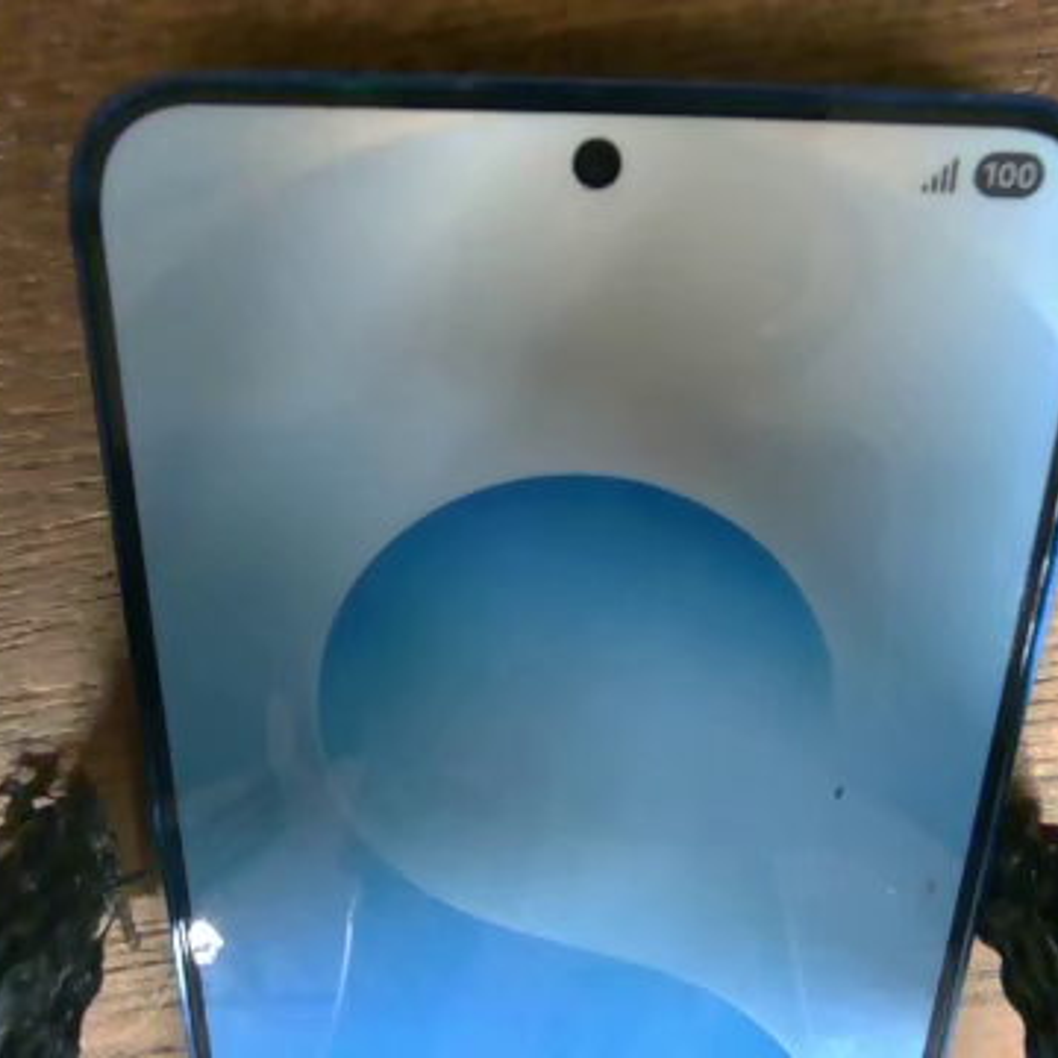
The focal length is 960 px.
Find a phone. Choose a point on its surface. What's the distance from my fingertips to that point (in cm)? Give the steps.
Where the fingertips would meet: pixel (559, 868), depth ≈ 9.5 cm
Phone: pixel (598, 368), depth ≈ 7.1 cm
Ahead = object depth - fingertip depth = 7.1 - 9.5 = -2.4 cm
Right of the fingertips ≈ 0.3 cm
Down from the fingertips ≈ -4.6 cm
Straight-line distance = sqrt(ahead^2 + right^2 + down^2) = sqrt((-2.4)^2 + 0.3^2 + (-4.6)^2) = 5.2 cm
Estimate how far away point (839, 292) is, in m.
0.069
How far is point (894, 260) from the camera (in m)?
0.068
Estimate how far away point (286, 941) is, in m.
0.090
